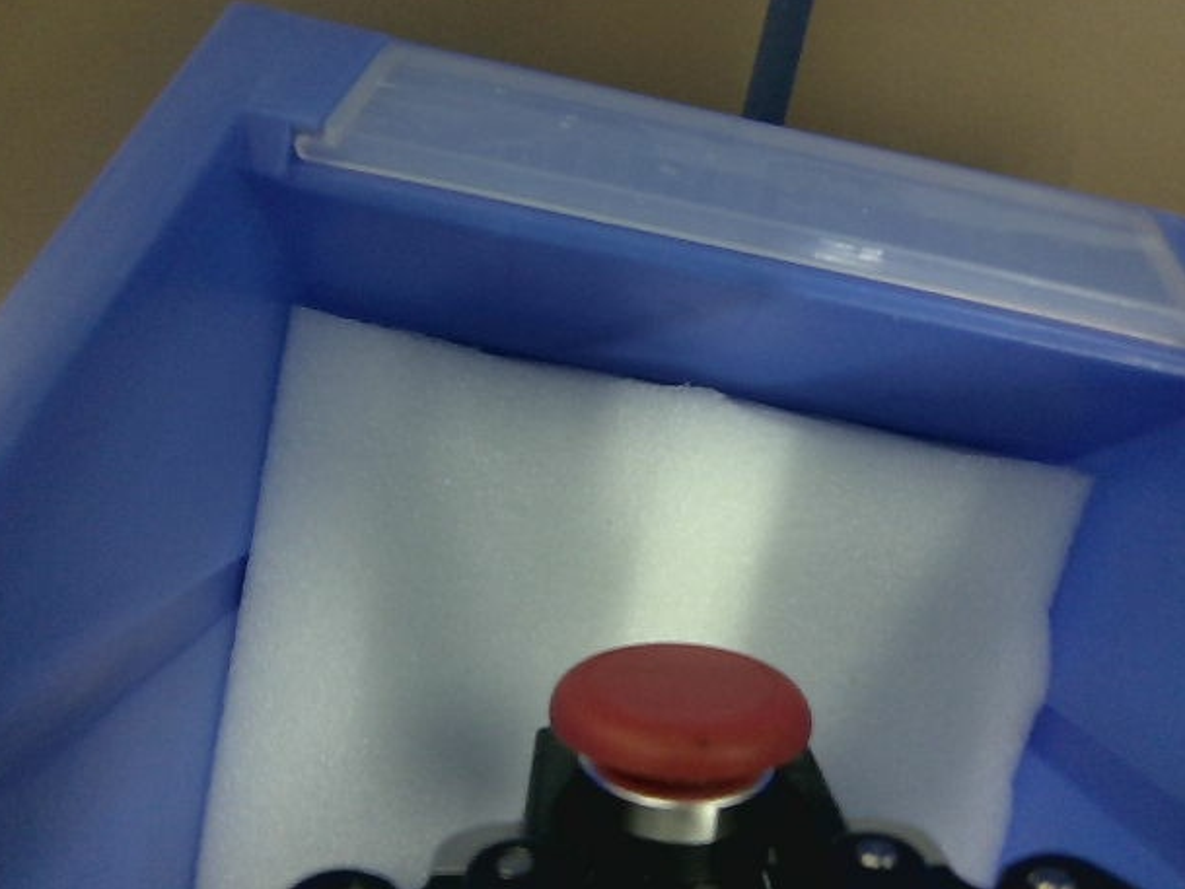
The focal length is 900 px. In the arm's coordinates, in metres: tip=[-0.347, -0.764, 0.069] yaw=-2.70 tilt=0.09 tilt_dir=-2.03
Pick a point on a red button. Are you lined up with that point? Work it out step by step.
Red button: pixel (672, 718)
Where the gripper would land: (668, 783)
Offset right in the picture: about -0.002 m
Offset up in the picture: about 0.021 m
Picture right, in the arm's axes = (cos(yaw), sin(yaw)) = (cos(-2.70), sin(-2.70)) = (-0.904, -0.427)
Picture up, in the arm's axes = (-sin(yaw), cos(yaw)) = (0.427, -0.904)
Move = offset right * picture right + offset up * picture up = -0.002 * (-0.904, -0.427) + 0.021 * (0.427, -0.904) = (0.011, -0.018) m
Target = tip + move = (-0.347, -0.764) + (0.011, -0.018) = (-0.336, -0.782) m
Length of the move = sqrt(0.011^2 + (-0.018)^2) = 0.021 m
Lined up (within 0.02 m)? 0.021 >= 0.02, so no
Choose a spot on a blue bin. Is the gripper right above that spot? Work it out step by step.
Blue bin: pixel (345, 172)
Where the gripper would land: (668, 783)
Offset right in the picture: about -0.051 m
Offset up in the picture: about 0.105 m
Picture right, in the arm's axes = (cos(yaw), sin(yaw)) = (cos(-2.70), sin(-2.70)) = (-0.904, -0.427)
Picture up, in the arm's axes = (-sin(yaw), cos(yaw)) = (0.427, -0.904)
Move = offset right * picture right + offset up * picture up = -0.051 * (-0.904, -0.427) + 0.105 * (0.427, -0.904) = (0.091, -0.073) m
Target = tip + move = (-0.347, -0.764) + (0.091, -0.073) = (-0.256, -0.837) m
Length of the move = sqrt(0.091^2 + (-0.073)^2) = 0.117 m
Lined up (within 0.02 m)? 0.117 >= 0.02, so no
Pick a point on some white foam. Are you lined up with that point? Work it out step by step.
White foam: pixel (477, 522)
Where the gripper would land: (668, 783)
Offset right in the picture: about -0.035 m
Offset up in the picture: about 0.043 m
Picture right, in the arm's axes = (cos(yaw), sin(yaw)) = (cos(-2.70), sin(-2.70)) = (-0.904, -0.427)
Picture up, in the arm's axes = (-sin(yaw), cos(yaw)) = (0.427, -0.904)
Move = offset right * picture right + offset up * picture up = -0.035 * (-0.904, -0.427) + 0.043 * (0.427, -0.904) = (0.050, -0.024) m
Target = tip + move = (-0.347, -0.764) + (0.050, -0.024) = (-0.297, -0.788) m
Length of the move = sqrt(0.050^2 + (-0.024)^2) = 0.055 m
Lined up (within 0.02 m)? 0.055 >= 0.02, so no
